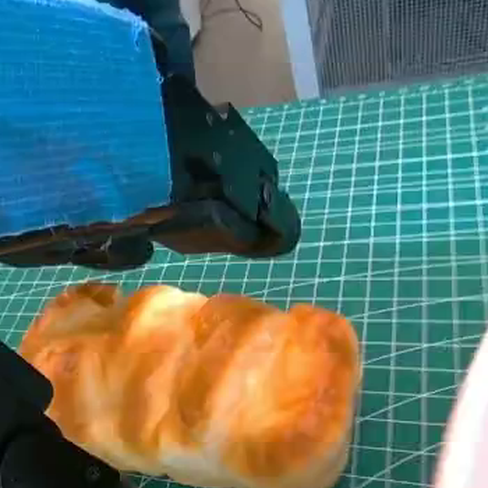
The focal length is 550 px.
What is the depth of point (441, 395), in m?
0.170
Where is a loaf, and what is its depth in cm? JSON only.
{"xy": [225, 391], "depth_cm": 14.5}
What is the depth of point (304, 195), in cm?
24.5
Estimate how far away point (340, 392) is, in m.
0.141
